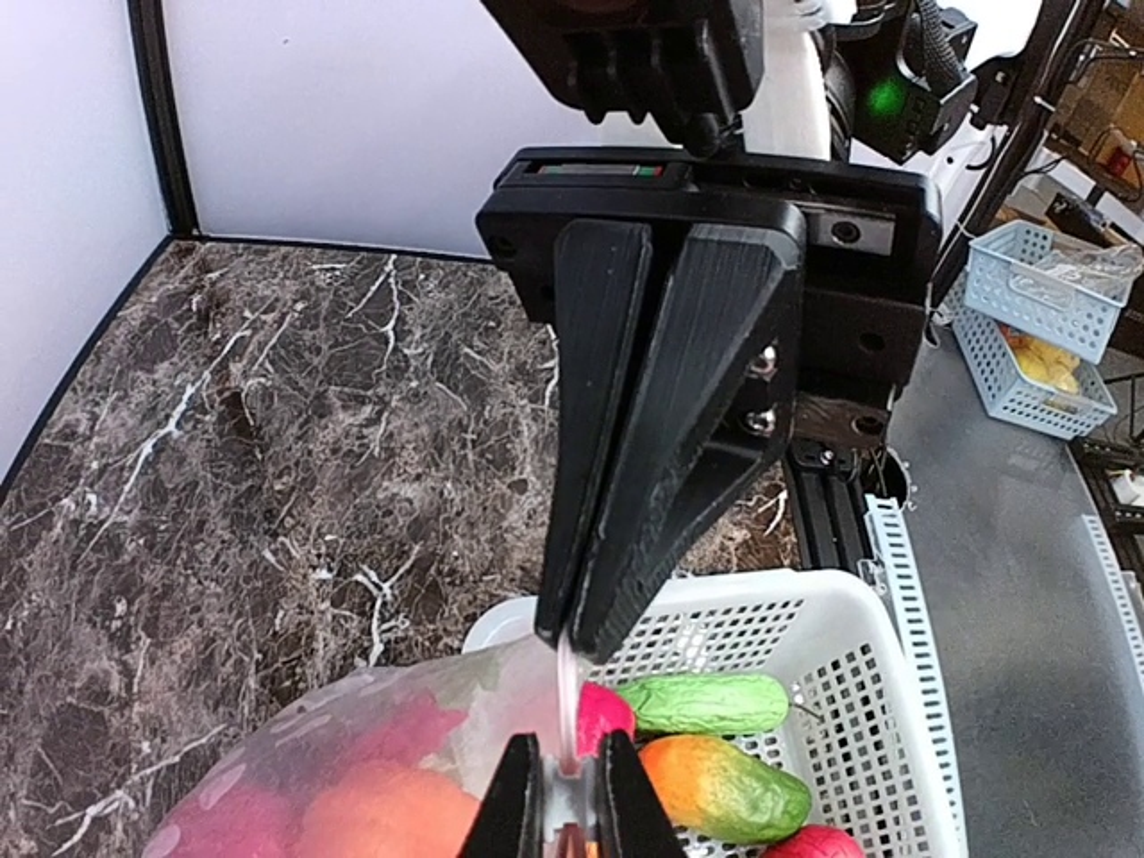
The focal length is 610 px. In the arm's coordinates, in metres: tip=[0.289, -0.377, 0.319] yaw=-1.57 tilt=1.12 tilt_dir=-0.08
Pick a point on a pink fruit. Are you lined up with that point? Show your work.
Pink fruit: at (605, 714)
Spot straight below the gripper: (571, 756)
Offset right in the image ≈ 0.055 m
Offset up in the image ≈ 0.065 m
Image right, in the arm's axes = (cos(yaw), sin(yaw)) = (cos(-1.57), sin(-1.57)) = (0.001, -1.000)
Image up, in the arm's axes = (-sin(yaw), cos(yaw)) = (1.000, 0.001)
Move = offset right × image right + offset up × image up = 0.055 × (0.001, -1.000) + 0.065 × (1.000, 0.001) = (0.065, -0.055) m
Goal = tip + move = (0.289, -0.377) + (0.065, -0.055) = (0.354, -0.432) m
Length of the move = √(0.065² + (-0.055)²) = 0.085 m
Lined up (within 0.02 m)? 0.085 ≥ 0.02, so no
